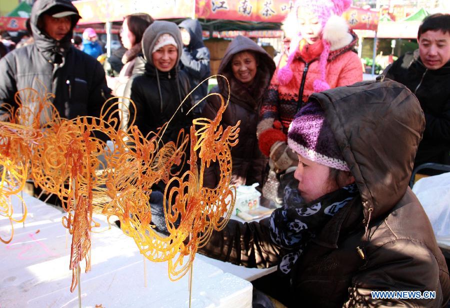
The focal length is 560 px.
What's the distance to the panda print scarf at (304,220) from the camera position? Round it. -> 1.6 m
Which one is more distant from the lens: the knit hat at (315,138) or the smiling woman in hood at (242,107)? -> the smiling woman in hood
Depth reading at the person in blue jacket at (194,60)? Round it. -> 4.3 m
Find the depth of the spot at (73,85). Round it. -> 2.7 m
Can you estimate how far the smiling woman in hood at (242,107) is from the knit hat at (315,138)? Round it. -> 1.5 m
